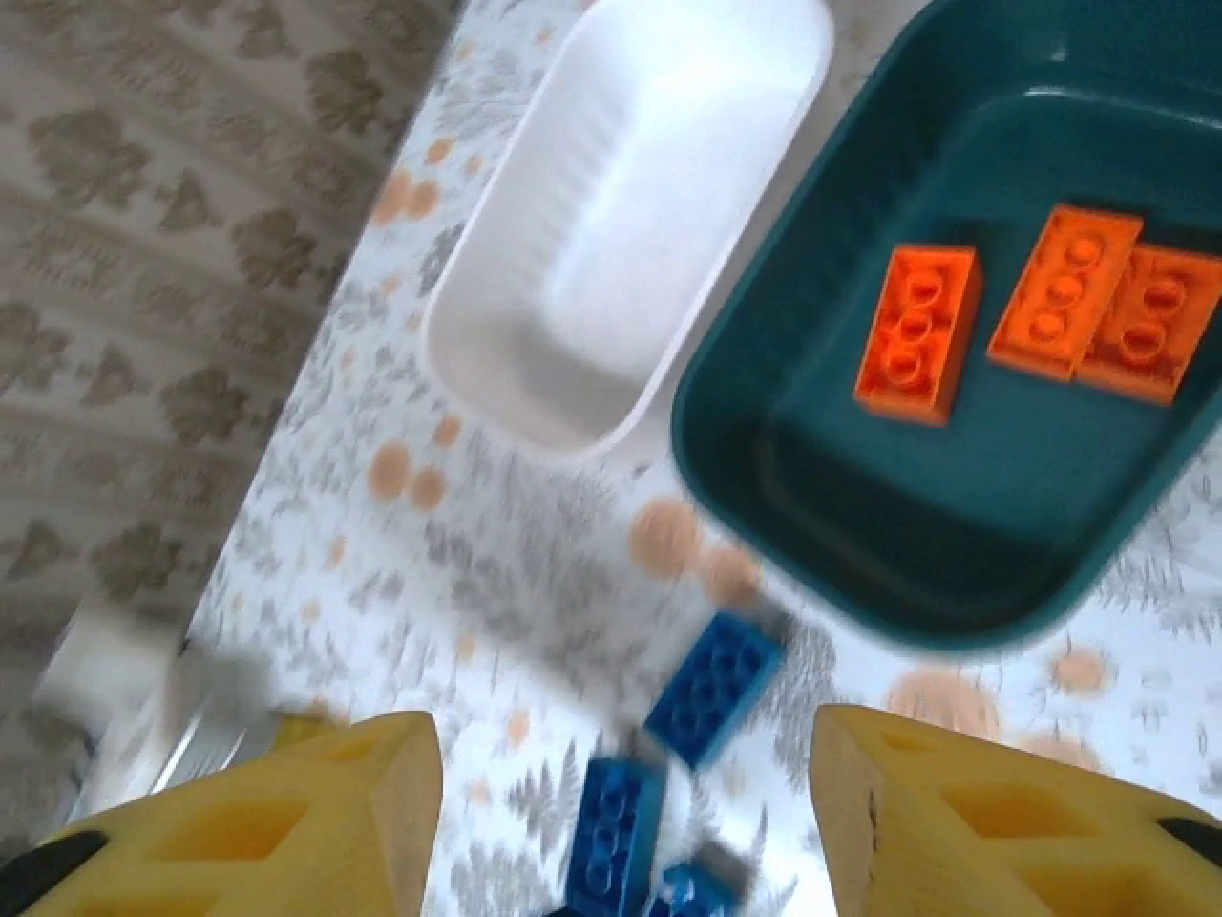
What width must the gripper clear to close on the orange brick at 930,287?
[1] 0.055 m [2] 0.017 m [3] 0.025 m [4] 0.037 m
[4]
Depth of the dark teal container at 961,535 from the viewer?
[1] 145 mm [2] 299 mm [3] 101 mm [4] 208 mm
[2]
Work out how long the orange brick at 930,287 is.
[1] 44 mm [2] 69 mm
[2]
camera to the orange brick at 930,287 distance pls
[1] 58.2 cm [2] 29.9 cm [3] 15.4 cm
[2]
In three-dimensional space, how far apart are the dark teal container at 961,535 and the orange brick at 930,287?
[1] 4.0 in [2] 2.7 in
[1]
